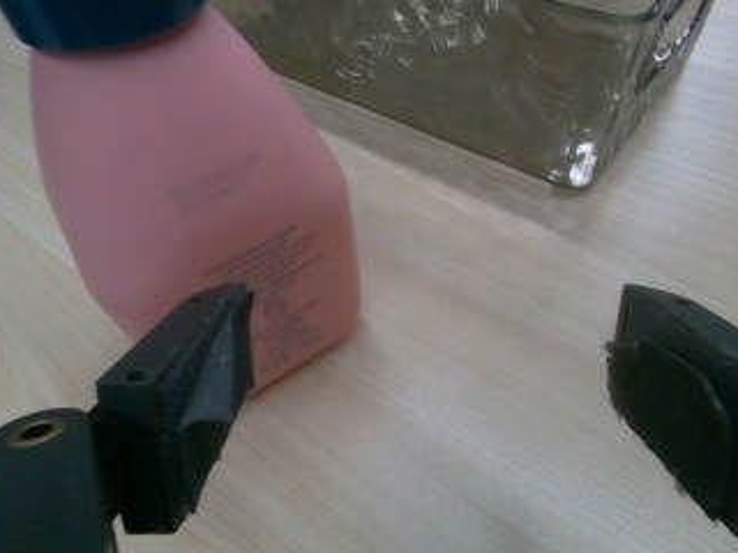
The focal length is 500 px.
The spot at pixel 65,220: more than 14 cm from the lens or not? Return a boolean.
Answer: False
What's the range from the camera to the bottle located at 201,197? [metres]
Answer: 0.108 m.
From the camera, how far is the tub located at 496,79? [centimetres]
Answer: 20.2 cm.
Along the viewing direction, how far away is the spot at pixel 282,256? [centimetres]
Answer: 13.0 cm.
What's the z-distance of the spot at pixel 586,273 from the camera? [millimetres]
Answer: 193 mm.
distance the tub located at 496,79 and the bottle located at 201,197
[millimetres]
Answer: 143 mm.
